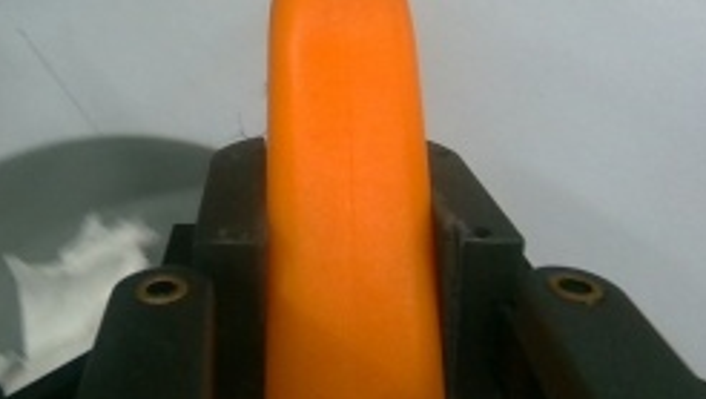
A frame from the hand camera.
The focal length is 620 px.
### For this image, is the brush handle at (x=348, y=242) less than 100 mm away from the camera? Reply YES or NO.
YES

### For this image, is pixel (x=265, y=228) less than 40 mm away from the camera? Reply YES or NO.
NO

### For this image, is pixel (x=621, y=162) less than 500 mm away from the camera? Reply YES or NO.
YES

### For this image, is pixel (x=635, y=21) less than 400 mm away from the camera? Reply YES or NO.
YES

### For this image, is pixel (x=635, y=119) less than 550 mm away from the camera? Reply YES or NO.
YES

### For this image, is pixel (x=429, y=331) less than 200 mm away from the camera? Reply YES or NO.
YES

